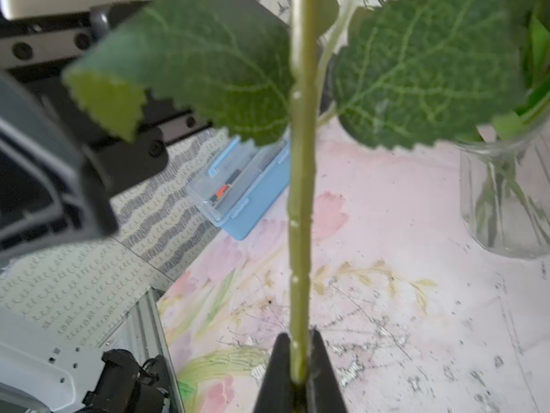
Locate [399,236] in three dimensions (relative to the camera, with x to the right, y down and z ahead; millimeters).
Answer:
(195, 41, 472)

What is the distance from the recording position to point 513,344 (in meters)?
0.320

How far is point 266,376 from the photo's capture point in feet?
0.265

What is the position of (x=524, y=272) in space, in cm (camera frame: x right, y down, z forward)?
(29.0, 7.0, 34.7)

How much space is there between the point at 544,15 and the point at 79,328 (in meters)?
0.919

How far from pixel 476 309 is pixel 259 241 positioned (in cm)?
41.1

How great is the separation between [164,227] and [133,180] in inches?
26.15

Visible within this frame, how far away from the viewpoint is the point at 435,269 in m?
0.411

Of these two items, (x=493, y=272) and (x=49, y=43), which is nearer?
(x=49, y=43)

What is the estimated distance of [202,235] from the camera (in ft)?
2.711

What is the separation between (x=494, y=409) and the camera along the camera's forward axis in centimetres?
30.5

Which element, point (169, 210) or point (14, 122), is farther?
point (169, 210)

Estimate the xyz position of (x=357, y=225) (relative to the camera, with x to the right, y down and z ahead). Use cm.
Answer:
(14.5, 2.9, 53.3)

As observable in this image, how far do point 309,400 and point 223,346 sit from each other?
1.725ft

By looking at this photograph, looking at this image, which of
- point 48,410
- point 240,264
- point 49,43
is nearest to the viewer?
point 49,43

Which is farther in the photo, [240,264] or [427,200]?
[240,264]

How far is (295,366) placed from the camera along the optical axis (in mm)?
77

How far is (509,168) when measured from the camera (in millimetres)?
284

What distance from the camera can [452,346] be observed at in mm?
353

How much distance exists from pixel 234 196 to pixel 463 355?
1.558 ft

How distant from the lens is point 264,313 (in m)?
0.544

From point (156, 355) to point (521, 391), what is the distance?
583 millimetres

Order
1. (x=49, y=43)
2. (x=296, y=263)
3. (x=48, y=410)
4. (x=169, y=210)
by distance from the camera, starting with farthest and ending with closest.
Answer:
(x=169, y=210)
(x=48, y=410)
(x=49, y=43)
(x=296, y=263)
